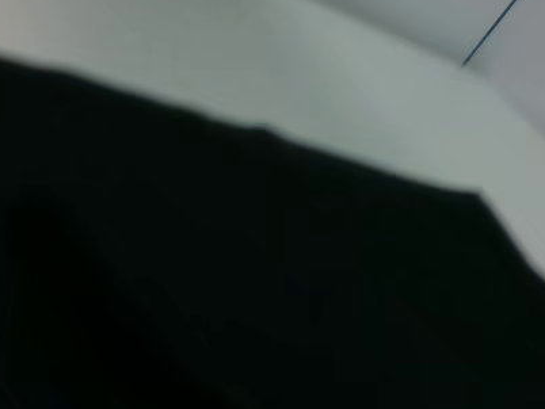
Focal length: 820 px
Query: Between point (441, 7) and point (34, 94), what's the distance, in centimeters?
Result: 74.2 centimetres
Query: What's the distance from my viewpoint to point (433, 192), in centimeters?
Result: 65.3 centimetres
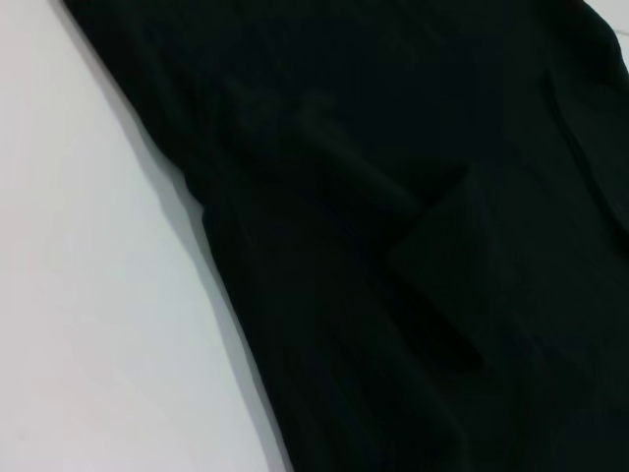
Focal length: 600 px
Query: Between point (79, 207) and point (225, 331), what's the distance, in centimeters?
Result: 7.1 centimetres
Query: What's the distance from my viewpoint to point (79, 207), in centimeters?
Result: 22.3 centimetres
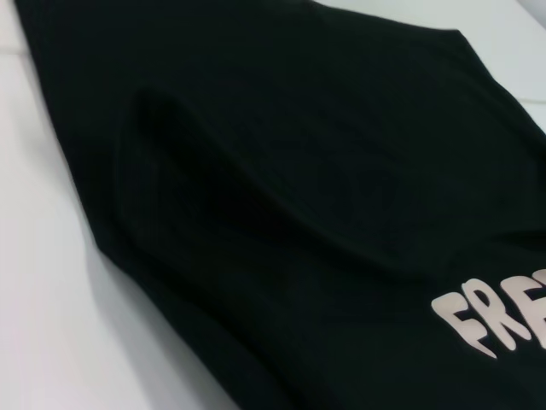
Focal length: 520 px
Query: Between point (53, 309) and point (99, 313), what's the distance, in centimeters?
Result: 1.8 centimetres
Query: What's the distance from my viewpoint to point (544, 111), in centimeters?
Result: 62.6 centimetres
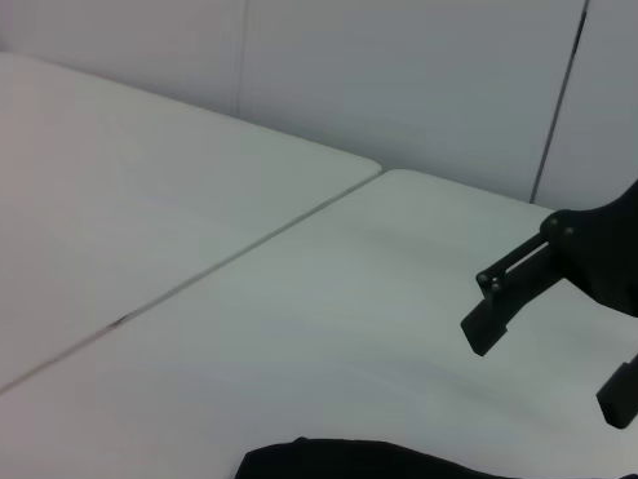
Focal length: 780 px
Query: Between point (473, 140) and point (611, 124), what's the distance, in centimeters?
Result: 14.1 centimetres
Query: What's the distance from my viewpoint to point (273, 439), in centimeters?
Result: 41.7 centimetres
